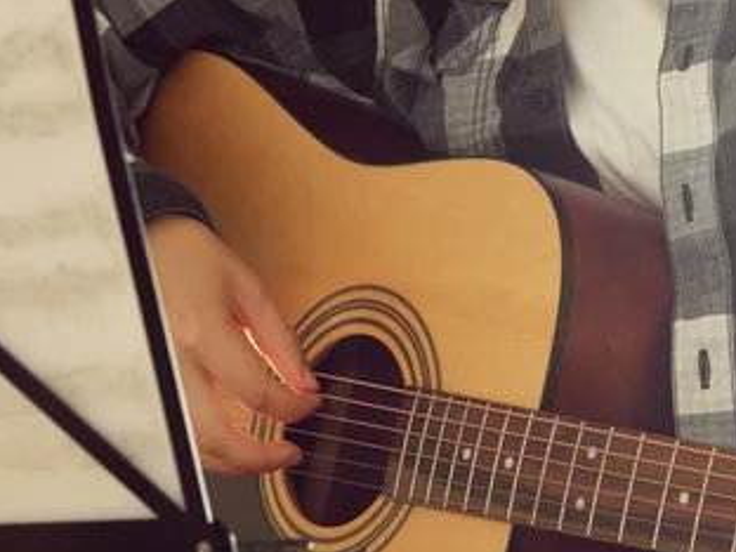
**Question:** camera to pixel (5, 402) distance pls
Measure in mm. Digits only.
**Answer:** 812

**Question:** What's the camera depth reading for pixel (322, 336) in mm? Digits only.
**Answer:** 1204

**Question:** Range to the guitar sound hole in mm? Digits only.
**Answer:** 1164

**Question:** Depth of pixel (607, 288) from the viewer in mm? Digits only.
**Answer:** 1111

